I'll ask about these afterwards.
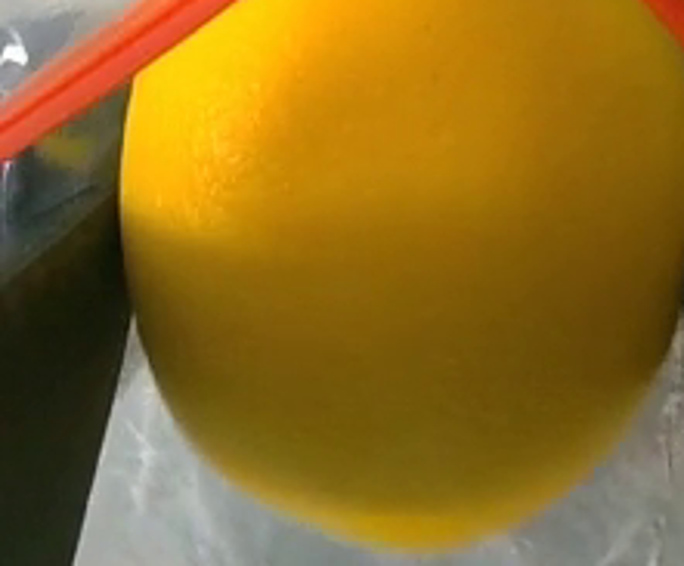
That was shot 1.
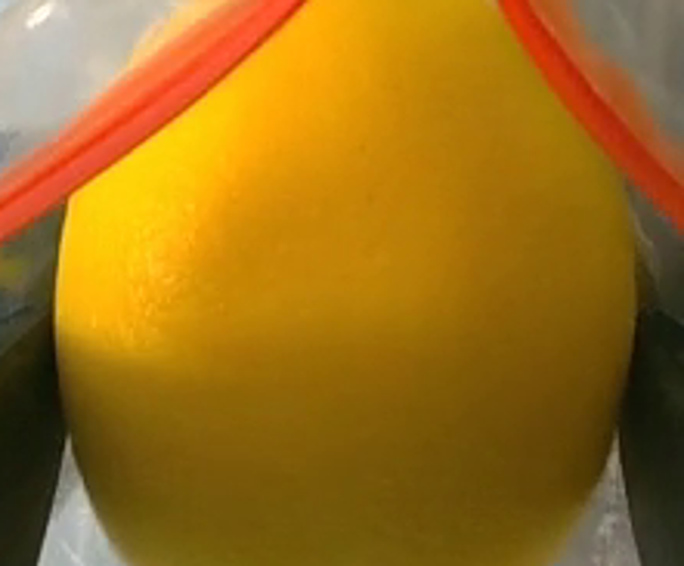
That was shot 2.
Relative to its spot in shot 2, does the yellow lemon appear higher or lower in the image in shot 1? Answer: Higher.
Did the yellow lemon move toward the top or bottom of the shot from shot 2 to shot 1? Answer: Top.
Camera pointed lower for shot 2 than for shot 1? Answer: No.
